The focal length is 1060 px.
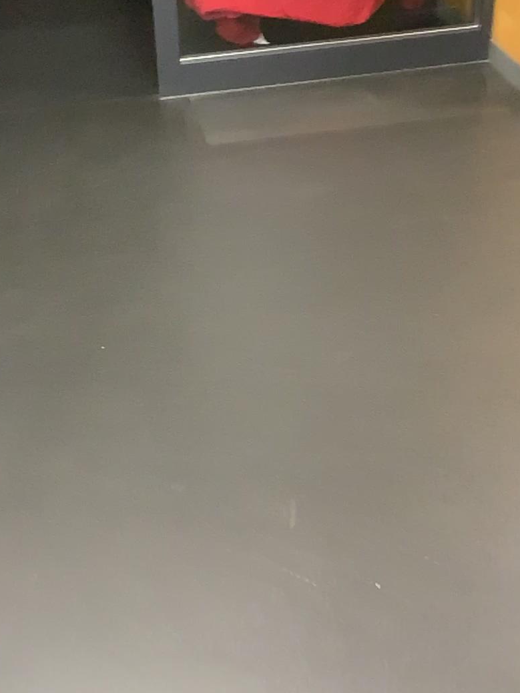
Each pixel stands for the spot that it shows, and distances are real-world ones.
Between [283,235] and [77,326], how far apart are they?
0.61 metres

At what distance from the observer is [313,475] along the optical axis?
2.02 metres

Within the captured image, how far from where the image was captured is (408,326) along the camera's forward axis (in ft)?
7.85

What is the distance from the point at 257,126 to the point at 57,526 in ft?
5.63

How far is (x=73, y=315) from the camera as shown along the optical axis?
2458 millimetres

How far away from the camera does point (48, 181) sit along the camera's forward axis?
3008mm

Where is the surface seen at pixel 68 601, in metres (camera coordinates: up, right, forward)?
(-0.42, -0.32, 1.78)

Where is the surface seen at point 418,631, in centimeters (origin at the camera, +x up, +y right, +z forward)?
(-44, 25, 173)

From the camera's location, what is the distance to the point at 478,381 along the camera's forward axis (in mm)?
2233

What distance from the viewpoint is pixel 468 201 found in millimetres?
2847

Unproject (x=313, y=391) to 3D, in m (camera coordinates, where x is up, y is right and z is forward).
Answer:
(-0.09, 0.11, 2.22)

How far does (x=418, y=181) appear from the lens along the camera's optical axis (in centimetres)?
295

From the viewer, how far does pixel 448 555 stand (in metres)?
1.86

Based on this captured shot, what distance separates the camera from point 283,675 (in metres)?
1.67
